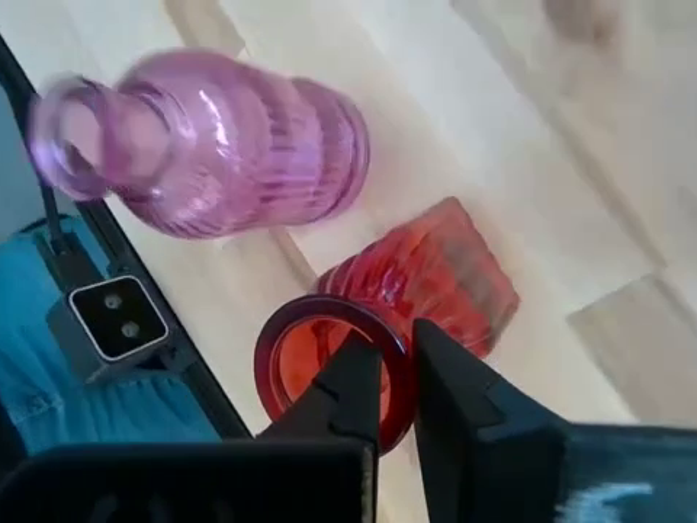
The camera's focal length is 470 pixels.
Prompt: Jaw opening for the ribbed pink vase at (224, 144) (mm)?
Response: ~58 millimeters.

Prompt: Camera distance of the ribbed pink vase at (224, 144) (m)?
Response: ~0.138 meters.

